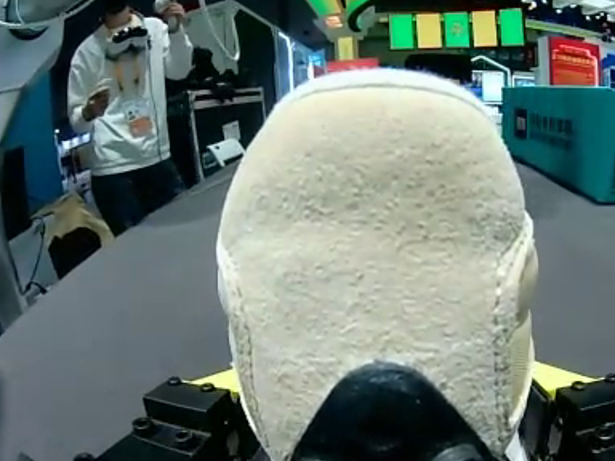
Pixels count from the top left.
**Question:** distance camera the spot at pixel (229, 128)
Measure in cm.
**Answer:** About 232 cm.

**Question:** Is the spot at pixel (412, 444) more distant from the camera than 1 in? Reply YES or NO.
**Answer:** YES.

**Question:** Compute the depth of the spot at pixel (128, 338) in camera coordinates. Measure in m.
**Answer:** About 0.20 m.

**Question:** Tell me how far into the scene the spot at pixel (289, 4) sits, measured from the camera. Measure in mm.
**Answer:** About 5390 mm.

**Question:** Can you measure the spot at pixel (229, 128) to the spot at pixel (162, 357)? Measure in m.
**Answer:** About 2.33 m.

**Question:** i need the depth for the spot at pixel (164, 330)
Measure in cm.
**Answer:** About 21 cm.

